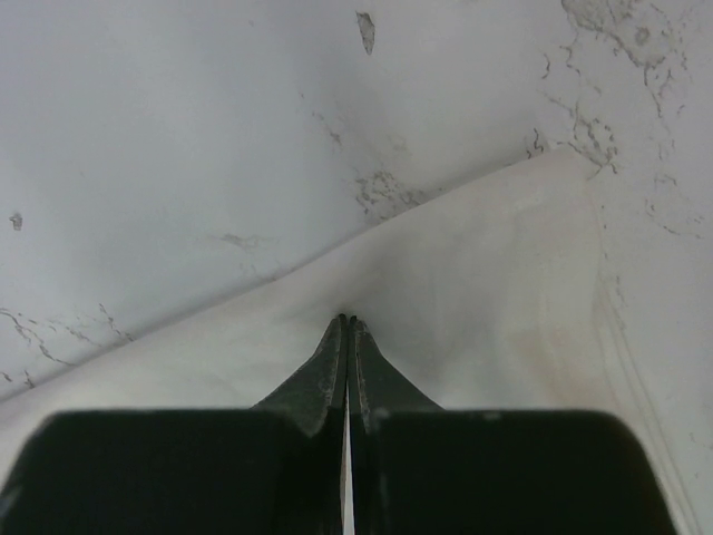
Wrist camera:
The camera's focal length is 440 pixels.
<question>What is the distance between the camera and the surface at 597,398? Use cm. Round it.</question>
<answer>around 15 cm</answer>
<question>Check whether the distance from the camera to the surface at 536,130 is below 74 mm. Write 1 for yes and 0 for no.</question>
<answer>0</answer>
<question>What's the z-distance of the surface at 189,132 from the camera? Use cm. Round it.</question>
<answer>around 15 cm</answer>
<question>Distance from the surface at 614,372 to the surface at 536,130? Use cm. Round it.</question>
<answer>around 9 cm</answer>
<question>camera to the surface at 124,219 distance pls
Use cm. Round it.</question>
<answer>around 15 cm</answer>
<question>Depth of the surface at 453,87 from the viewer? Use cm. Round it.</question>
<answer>around 14 cm</answer>
